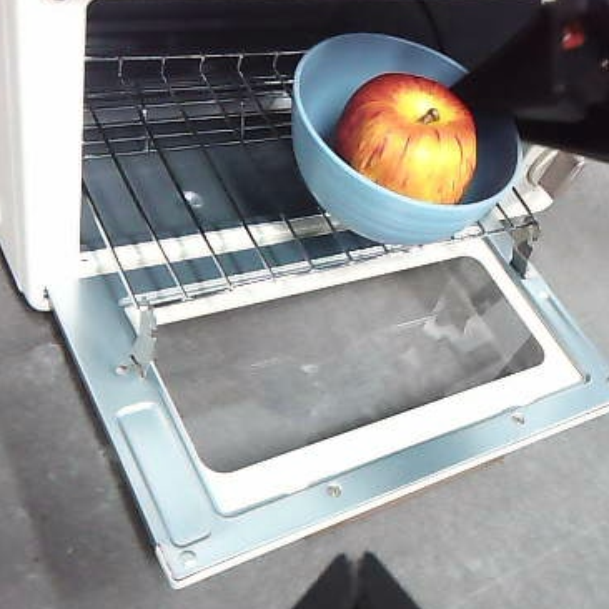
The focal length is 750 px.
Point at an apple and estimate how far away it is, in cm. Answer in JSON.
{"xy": [405, 132], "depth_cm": 35.9}
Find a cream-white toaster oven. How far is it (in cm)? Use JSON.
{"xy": [290, 373], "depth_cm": 44.3}
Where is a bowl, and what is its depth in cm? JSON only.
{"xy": [338, 65], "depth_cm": 39.5}
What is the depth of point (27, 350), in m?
0.397
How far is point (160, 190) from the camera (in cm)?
46.3
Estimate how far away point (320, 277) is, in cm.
46.8
